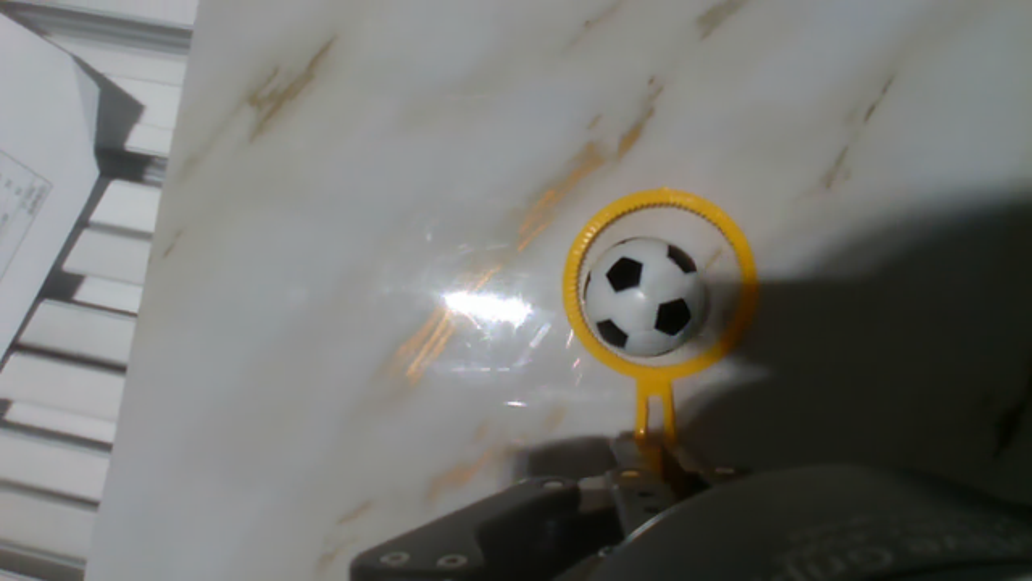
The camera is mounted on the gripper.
For a two-finger grasp, how wide is the small black-and-white ball?
0.034 m, roughly.
Quick one: depth of the small black-and-white ball?
0.198 m.
Give the depth of the marble slab relative to the camera.
About 0.241 m.
